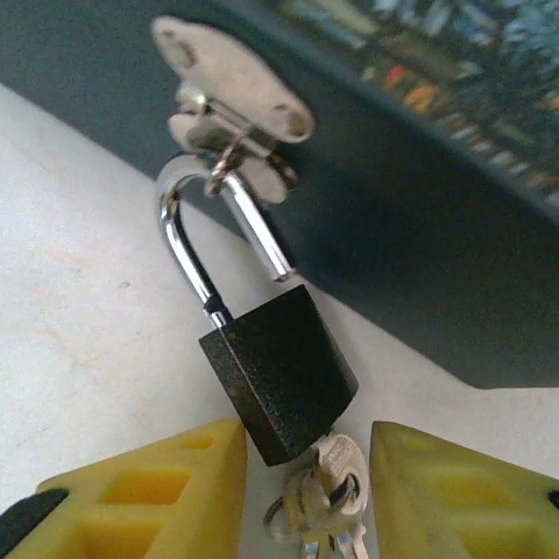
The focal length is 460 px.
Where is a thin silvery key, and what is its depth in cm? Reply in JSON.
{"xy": [324, 488], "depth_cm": 8.9}
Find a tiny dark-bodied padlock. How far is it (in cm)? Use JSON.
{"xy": [278, 372], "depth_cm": 8.3}
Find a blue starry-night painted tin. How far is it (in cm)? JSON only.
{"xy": [493, 234], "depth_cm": 5.9}
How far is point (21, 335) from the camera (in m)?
0.103
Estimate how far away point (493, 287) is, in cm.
6.8
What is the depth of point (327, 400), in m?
0.087
